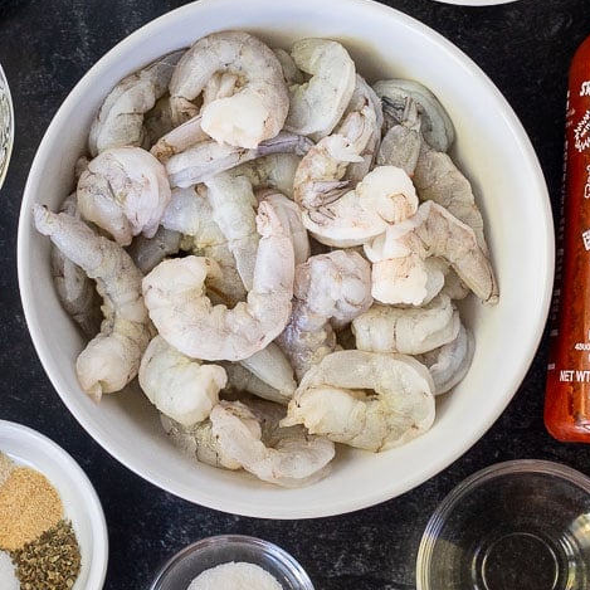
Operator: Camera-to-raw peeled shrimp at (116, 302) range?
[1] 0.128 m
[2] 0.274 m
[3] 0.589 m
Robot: [3] 0.589 m
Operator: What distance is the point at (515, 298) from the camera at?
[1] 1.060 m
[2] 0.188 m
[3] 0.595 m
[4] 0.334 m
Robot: [3] 0.595 m
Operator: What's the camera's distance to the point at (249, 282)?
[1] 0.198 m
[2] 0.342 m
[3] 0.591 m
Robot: [3] 0.591 m
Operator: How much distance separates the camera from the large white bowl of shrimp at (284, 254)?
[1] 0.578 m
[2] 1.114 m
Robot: [1] 0.578 m
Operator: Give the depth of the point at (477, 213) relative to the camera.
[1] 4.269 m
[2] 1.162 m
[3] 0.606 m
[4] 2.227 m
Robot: [3] 0.606 m
